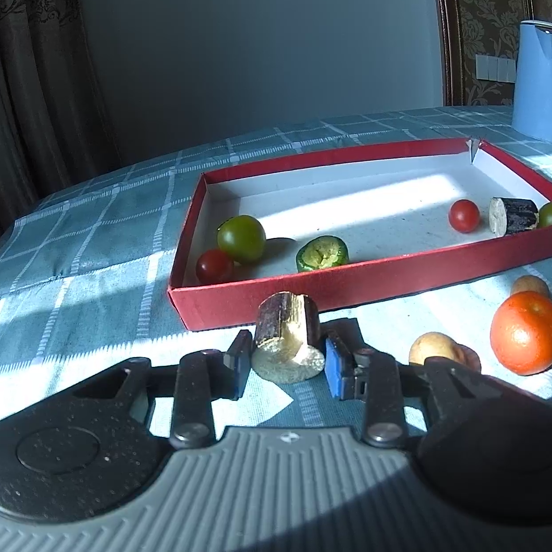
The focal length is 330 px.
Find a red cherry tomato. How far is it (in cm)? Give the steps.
Position in the image: (215, 266)
Edges: (196, 267), (233, 264)
Span in the image = √((233 - 196)² + (267 - 264)²) = 37 px
True span ≈ 2.5 cm
Distance from the camera = focal length · true span / span in the image = 330 · 2.5 / 37 = 22.3 cm
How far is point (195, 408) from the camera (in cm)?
7.0
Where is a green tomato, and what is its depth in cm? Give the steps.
Position in the image: (240, 237)
Edges: (217, 239), (265, 239)
Span in the image = 265 - 217 = 48 px
True span ≈ 3.4 cm
Distance from the camera = focal length · true span / span in the image = 330 · 3.4 / 48 = 23.4 cm
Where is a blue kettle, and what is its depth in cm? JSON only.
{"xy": [547, 91], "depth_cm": 39.2}
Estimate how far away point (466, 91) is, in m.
0.894
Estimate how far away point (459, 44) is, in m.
0.801
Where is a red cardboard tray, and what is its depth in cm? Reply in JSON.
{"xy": [385, 199], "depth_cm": 29.7}
